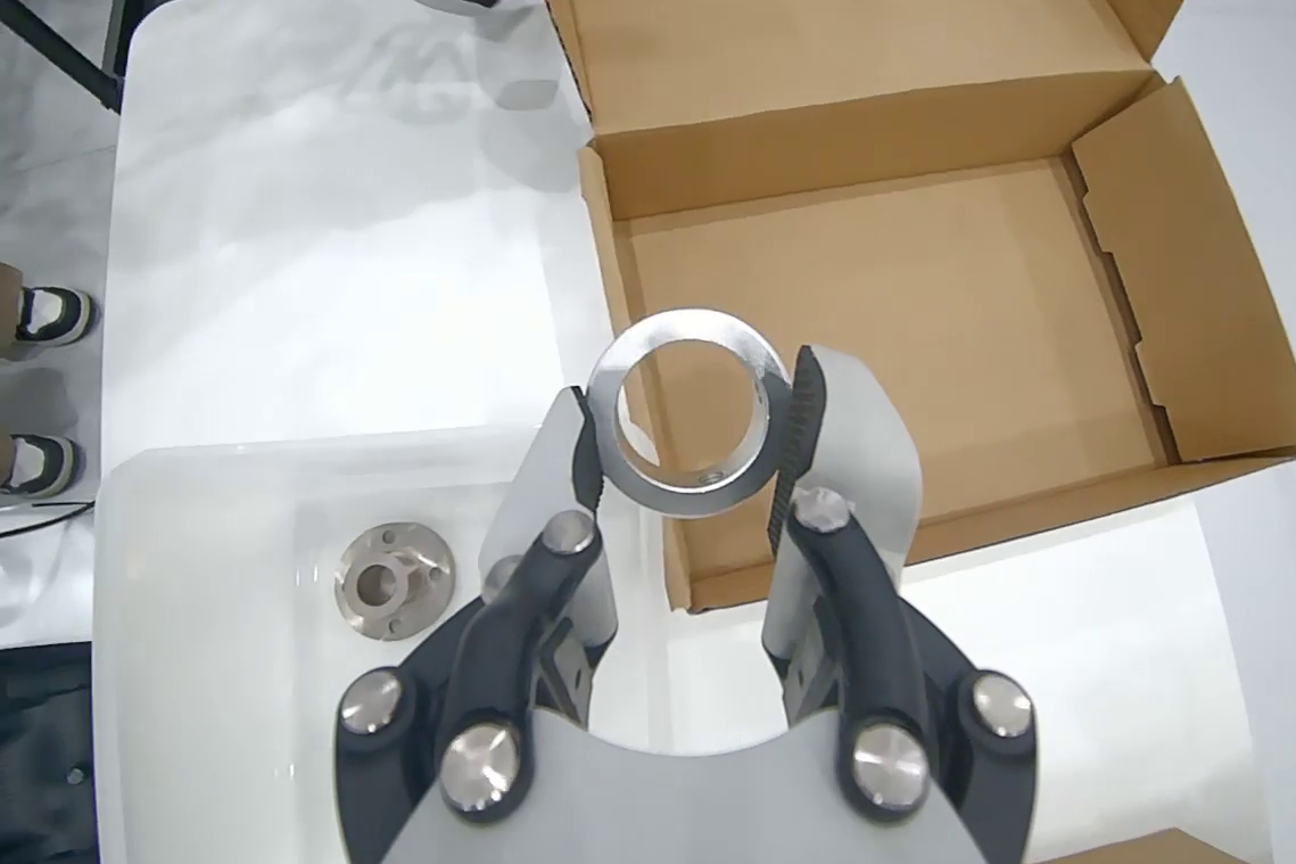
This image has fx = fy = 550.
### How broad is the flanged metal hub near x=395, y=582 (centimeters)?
5.5

